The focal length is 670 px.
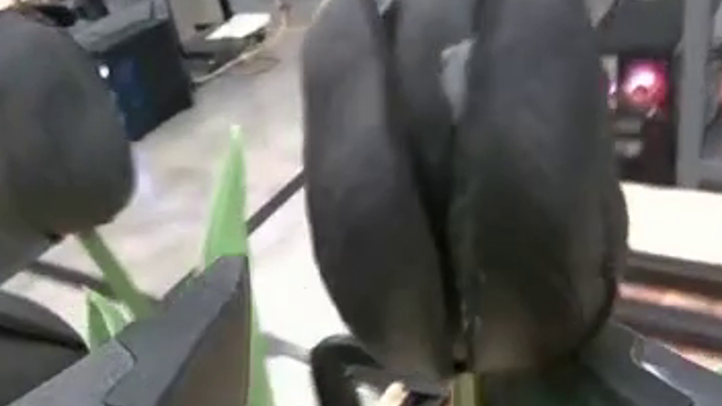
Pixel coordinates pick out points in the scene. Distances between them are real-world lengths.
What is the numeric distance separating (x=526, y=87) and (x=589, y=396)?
3.3 centimetres

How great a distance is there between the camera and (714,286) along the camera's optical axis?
47.1 centimetres

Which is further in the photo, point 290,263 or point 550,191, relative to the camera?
point 290,263

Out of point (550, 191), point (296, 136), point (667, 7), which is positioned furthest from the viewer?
point (296, 136)

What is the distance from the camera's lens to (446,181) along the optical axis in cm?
7.2

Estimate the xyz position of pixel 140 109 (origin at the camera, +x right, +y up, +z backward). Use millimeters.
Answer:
(-1104, 467, -3209)

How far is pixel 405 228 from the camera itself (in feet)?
0.234

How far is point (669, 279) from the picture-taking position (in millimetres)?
483

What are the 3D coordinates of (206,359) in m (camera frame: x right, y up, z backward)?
(-0.018, -0.018, -0.076)

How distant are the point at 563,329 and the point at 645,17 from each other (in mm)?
2081

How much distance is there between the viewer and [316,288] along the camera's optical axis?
1.976m

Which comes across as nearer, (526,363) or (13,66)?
(526,363)

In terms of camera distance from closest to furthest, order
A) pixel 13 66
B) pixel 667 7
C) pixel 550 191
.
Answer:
1. pixel 550 191
2. pixel 13 66
3. pixel 667 7

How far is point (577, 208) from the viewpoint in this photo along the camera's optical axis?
0.068m

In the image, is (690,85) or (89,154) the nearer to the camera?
(89,154)

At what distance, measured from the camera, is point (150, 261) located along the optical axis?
7.419 ft

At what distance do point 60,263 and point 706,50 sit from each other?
6.953 ft

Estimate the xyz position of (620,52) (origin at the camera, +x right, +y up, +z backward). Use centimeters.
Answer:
(68.3, 40.4, -182.1)

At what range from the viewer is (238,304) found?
0.093 meters

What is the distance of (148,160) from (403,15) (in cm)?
307.1

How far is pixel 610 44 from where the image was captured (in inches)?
72.46
